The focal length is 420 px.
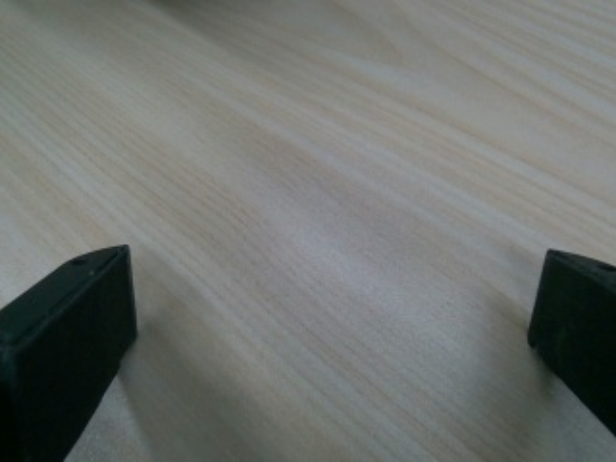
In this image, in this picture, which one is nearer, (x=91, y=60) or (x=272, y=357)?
(x=272, y=357)

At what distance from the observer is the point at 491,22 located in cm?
15.2

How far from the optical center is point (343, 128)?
127mm

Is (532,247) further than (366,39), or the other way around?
(366,39)

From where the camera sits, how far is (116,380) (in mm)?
92

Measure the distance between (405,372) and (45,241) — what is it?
96 millimetres

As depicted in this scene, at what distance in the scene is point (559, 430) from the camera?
91 mm

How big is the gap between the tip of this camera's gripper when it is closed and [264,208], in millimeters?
20

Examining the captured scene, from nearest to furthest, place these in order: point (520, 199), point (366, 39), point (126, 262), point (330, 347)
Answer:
point (126, 262)
point (330, 347)
point (520, 199)
point (366, 39)

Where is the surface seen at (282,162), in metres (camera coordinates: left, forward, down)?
(0.008, 0.120, -0.020)

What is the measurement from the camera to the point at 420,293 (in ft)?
0.340

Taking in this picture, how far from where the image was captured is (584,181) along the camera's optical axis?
12.1cm

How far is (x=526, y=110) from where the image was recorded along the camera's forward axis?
0.435 ft

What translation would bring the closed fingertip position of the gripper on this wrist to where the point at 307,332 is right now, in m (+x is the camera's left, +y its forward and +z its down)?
(0.004, -0.015, 0.017)

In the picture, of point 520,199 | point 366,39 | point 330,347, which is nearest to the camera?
point 330,347

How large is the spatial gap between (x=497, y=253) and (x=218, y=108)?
9.0 cm

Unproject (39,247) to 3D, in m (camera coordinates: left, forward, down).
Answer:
(0.070, 0.105, 0.004)

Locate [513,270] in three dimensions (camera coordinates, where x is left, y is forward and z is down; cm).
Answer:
(-5.1, 10.7, 1.0)

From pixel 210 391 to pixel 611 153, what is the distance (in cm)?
12.9

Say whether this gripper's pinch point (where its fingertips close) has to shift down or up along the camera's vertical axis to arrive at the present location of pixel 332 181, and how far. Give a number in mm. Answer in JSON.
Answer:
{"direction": "up", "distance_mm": 20}

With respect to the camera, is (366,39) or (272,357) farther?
(366,39)

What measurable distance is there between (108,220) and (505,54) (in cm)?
13.7

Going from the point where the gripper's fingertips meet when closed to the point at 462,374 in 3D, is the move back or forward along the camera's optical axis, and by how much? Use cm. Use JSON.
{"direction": "back", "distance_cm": 1.7}

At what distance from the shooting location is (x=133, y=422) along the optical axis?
0.288ft

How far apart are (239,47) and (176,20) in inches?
1.08

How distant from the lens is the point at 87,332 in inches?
2.56

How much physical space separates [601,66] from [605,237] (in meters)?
0.067
